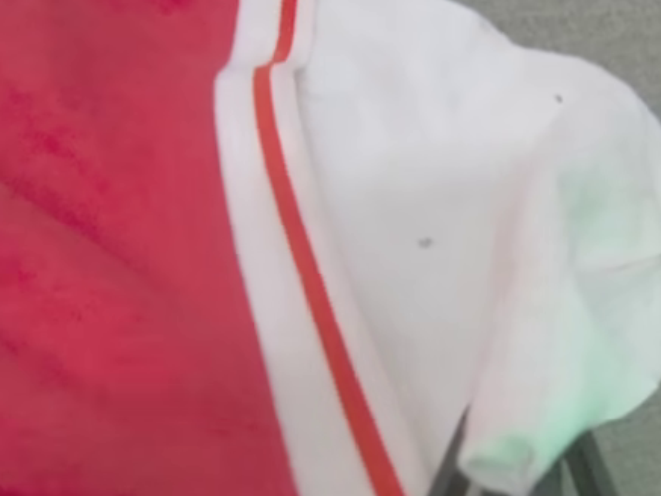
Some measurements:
Compute the norm of the vector from the point at [8, 8] to the point at [469, 74]. (in inches)
about 3.7 in

Quick one: depth of the point at [325, 35], in inches?
about 7.0 in

Can you tell how far the point at [469, 74] is from the camera, in inches?
about 6.6 in

Tell me how far into the scene the point at [369, 254] sits, measured from the camera. (in inches)
about 6.1 in

Depth estimate for the point at [397, 363], please. (in inches)
about 5.6 in

Quick one: depth of the point at [8, 8], in inches?
about 6.7 in

Work out how far the point at [418, 174] is from the camera's viewpoint. (in inches)
about 6.4 in

